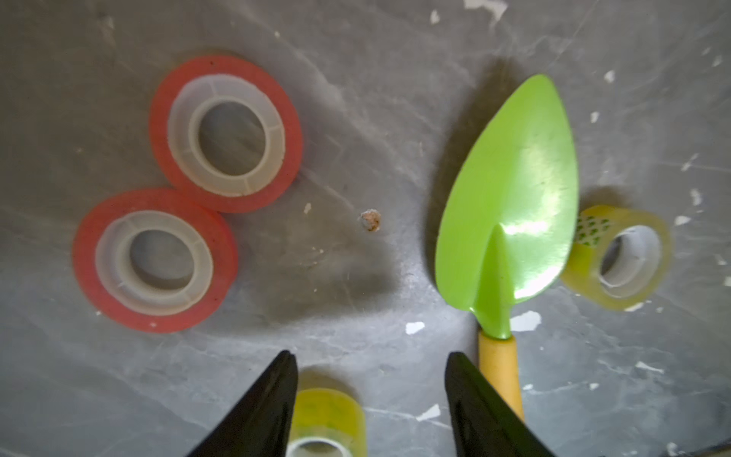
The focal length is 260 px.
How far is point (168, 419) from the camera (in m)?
0.121
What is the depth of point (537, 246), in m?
0.129
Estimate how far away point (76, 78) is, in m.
0.089
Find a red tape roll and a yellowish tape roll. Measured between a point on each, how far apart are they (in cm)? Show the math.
Red tape roll: pixel (156, 205), depth ≈ 9.5 cm
Yellowish tape roll: pixel (623, 245), depth ≈ 14.1 cm
Offset in the image plane ≈ 22.1 cm
Depth offset = 14.1 - 9.5 = 4.6 cm
Distance = √(offset in the image plane² + depth offset²) = √(22.1² + 4.6²) = 22.6 cm
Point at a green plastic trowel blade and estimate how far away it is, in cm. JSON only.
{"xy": [508, 219], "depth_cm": 12.6}
